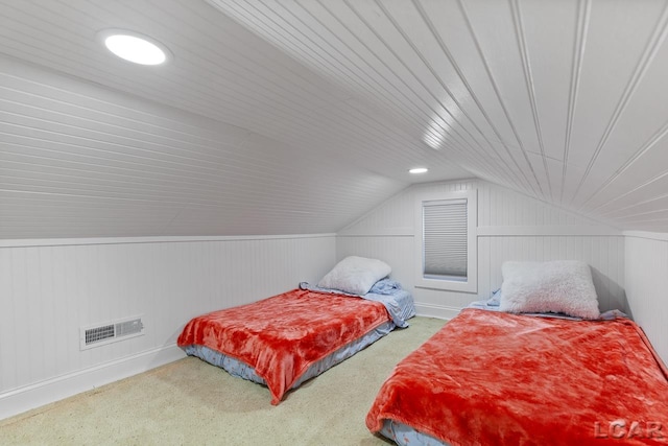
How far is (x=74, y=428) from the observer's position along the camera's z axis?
189 cm

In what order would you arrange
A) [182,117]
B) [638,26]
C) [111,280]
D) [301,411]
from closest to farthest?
1. [638,26]
2. [182,117]
3. [301,411]
4. [111,280]

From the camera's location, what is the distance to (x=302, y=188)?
3.06 metres

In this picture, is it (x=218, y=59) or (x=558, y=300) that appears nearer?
(x=218, y=59)

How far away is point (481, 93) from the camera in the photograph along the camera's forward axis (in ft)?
2.40

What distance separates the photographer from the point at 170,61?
4.03 ft

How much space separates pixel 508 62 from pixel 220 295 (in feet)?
10.6

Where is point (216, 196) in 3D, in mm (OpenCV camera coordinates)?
(-944, -210, 2572)

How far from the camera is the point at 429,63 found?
2.24 feet

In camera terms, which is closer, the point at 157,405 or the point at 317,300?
the point at 157,405

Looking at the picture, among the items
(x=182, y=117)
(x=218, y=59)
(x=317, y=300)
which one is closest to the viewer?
(x=218, y=59)

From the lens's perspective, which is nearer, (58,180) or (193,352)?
(58,180)

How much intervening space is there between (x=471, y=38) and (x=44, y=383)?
3071mm

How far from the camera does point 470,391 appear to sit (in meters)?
1.51

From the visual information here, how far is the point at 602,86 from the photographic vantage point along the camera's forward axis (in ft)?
1.53

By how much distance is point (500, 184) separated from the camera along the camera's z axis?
3367mm

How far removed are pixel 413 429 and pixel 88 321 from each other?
94.3 inches

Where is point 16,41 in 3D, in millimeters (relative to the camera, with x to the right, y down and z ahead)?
(-1074, -614, 1082)

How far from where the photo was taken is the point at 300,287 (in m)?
4.11

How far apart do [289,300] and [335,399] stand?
1.52 metres

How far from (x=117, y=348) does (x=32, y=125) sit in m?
1.84

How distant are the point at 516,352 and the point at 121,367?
2.88 metres

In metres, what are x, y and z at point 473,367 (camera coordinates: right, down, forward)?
(0.77, 0.80, 1.78)
